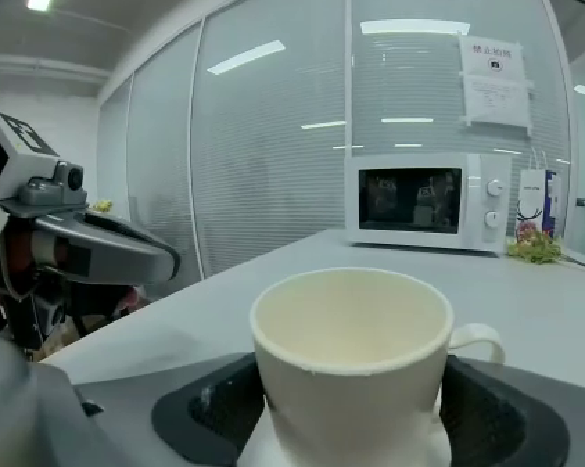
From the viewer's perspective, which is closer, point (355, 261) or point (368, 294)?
point (368, 294)

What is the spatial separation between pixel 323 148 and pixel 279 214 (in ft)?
1.322

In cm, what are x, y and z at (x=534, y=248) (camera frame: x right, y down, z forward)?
(56.3, 2.2, 28.8)

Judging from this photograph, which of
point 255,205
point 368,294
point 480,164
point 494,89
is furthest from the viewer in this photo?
point 255,205

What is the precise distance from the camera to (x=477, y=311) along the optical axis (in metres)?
0.180

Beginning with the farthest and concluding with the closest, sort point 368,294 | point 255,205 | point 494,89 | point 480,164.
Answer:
point 255,205, point 494,89, point 480,164, point 368,294

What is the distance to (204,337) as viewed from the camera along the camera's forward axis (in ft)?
0.721

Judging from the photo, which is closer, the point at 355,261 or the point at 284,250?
the point at 355,261

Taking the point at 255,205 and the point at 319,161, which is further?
the point at 255,205

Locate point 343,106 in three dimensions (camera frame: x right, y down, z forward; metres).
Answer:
(0.208, -0.602, 0.892)

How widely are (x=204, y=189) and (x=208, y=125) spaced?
403 mm

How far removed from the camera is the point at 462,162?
377 millimetres

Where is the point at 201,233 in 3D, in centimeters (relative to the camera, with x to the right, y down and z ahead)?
(-62.6, -0.6, 146.1)

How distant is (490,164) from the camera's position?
13.08 inches

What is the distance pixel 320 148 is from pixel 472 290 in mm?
899

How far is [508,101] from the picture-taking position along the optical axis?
52.6 cm

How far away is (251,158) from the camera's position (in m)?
1.169

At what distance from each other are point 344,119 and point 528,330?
3.305 feet

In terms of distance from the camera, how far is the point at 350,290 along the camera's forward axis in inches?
3.77

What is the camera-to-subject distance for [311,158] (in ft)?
3.294

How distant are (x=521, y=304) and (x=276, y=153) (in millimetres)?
1127

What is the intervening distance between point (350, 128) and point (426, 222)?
639 mm

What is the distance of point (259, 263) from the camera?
0.494 metres
